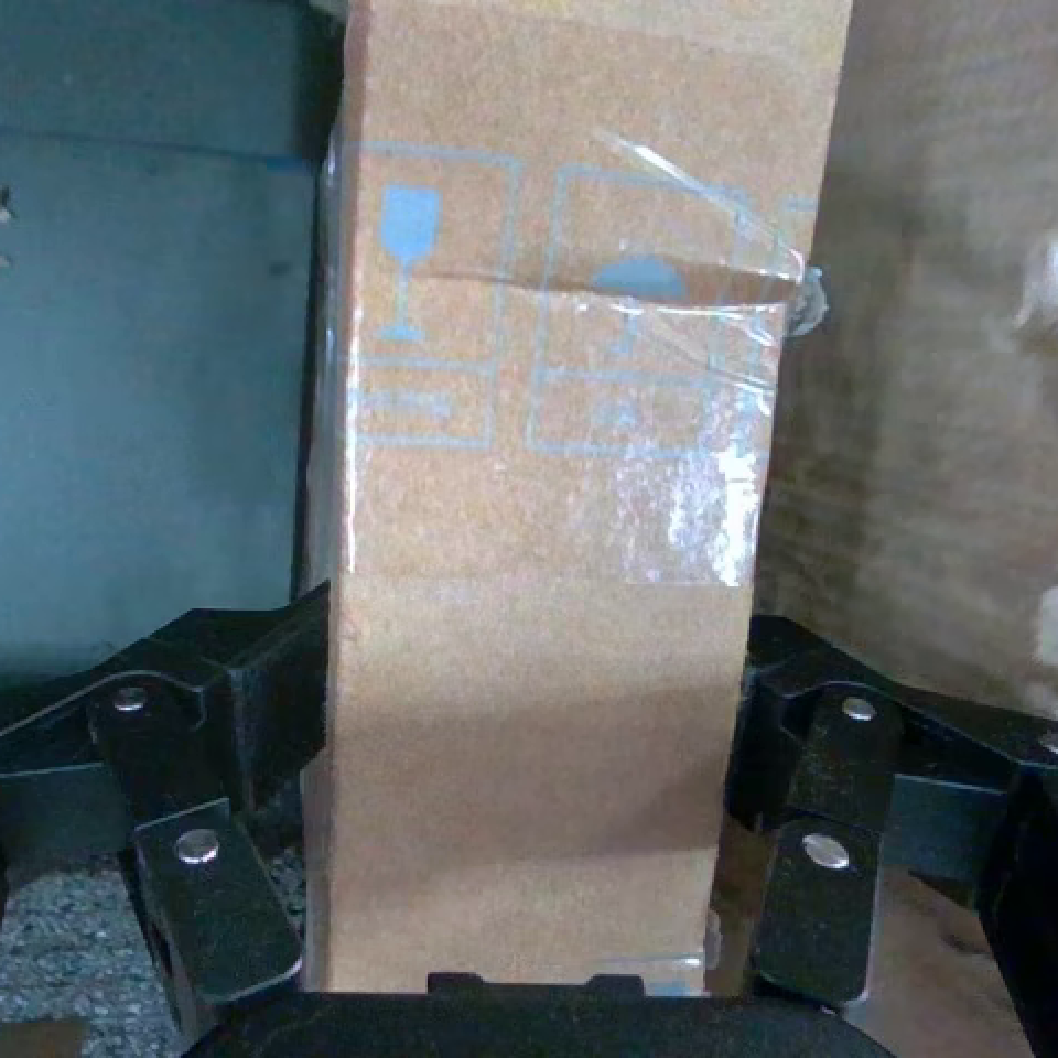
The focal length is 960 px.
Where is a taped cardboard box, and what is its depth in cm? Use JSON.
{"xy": [585, 137], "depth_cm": 11.0}
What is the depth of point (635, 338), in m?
0.115
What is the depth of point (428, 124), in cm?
10.7
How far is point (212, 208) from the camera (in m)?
0.300
